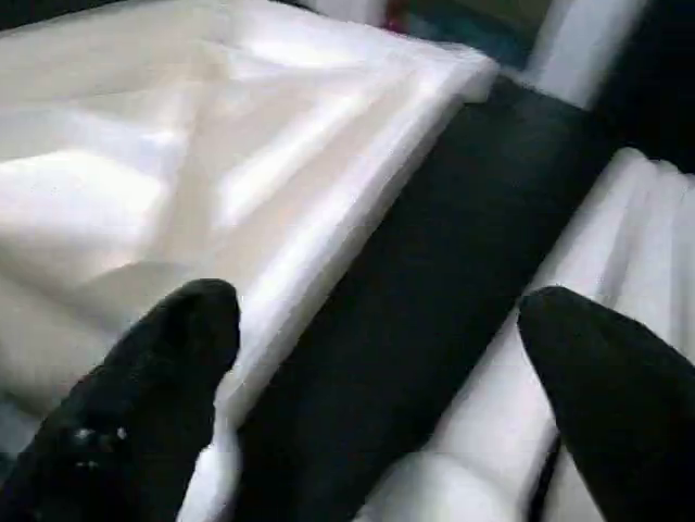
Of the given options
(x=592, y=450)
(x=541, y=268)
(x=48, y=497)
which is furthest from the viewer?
(x=541, y=268)

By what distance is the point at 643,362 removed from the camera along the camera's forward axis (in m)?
0.066

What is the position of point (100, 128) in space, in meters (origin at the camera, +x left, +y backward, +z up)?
(0.178, -0.307, 0.098)

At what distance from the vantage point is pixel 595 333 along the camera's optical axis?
74mm

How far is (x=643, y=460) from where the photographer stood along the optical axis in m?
0.062

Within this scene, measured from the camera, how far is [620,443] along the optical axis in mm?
66

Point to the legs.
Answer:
(608, 283)

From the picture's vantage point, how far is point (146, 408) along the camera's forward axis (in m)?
0.060

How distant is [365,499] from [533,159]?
0.352 meters

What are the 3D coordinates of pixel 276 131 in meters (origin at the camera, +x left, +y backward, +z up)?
(0.057, -0.346, 0.108)

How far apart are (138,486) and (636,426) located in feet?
0.237

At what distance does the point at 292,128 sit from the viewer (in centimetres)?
35.1

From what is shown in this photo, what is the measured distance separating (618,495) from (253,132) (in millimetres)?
329

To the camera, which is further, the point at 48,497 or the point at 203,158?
the point at 203,158

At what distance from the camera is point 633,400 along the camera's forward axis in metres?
0.064

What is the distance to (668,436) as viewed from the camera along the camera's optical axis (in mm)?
59
